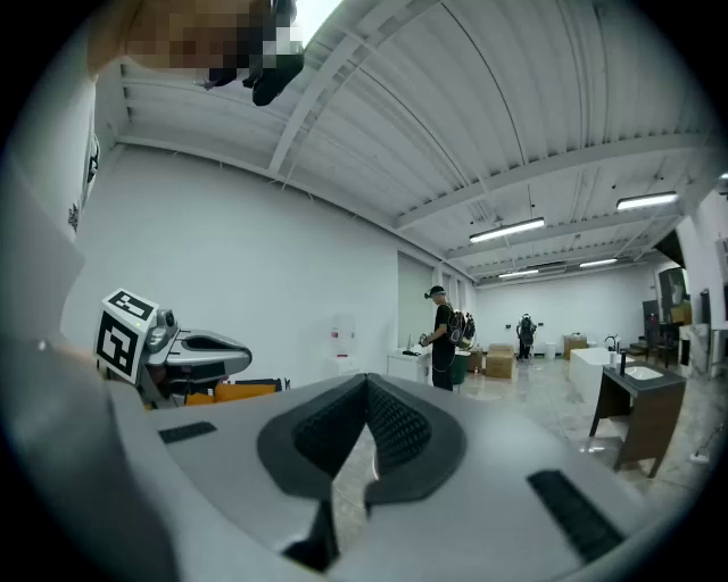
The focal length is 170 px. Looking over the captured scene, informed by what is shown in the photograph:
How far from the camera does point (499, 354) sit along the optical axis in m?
3.377

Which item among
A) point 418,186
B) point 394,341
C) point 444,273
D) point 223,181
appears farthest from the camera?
point 444,273

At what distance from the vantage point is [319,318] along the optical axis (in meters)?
1.957

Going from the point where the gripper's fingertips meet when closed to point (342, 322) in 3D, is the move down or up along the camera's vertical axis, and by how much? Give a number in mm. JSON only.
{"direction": "down", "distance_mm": 283}

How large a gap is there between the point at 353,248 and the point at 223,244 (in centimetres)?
161.4

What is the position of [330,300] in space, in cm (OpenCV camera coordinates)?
(-44.1, 11.2, 208.8)

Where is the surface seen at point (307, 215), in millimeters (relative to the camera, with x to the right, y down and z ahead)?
(-745, -972, 2018)

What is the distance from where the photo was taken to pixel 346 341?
1835 mm

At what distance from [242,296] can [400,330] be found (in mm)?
2532

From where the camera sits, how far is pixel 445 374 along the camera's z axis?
6.474ft

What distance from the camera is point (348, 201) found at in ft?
7.176

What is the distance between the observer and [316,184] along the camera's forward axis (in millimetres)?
1881

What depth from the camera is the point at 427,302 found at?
12.790ft

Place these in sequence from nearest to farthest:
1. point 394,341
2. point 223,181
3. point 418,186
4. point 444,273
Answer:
point 223,181 < point 418,186 < point 394,341 < point 444,273

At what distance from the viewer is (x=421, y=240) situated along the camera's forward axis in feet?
10.877

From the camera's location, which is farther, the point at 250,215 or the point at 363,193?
the point at 363,193

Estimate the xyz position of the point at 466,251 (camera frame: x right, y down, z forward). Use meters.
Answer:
(2.390, -0.948, 3.682)

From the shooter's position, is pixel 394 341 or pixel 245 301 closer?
pixel 245 301

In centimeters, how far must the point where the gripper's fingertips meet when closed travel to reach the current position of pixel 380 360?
258.1

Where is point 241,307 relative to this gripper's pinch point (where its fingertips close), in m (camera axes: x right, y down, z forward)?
(-1.198, 0.101, 1.340)

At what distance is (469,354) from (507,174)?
3.441 meters

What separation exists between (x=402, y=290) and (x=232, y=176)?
10.301 feet

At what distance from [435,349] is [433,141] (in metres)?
2.423

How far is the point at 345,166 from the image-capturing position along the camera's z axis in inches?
69.28

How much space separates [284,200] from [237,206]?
1.865 ft

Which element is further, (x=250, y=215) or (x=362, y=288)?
(x=362, y=288)

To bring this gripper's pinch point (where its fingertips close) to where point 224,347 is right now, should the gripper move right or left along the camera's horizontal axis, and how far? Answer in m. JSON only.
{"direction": "left", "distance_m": 0.180}
